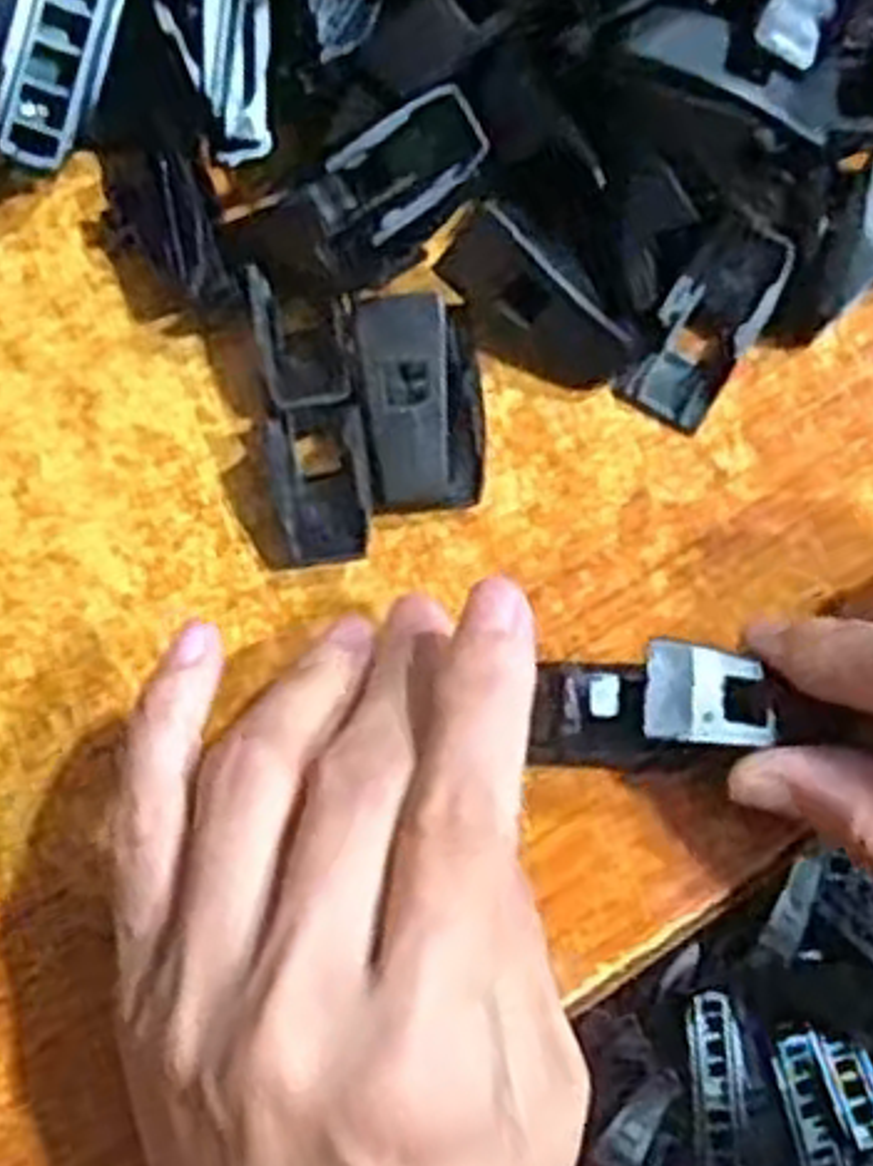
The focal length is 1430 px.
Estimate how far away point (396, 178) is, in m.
0.262
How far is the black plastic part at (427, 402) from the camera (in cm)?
28.1
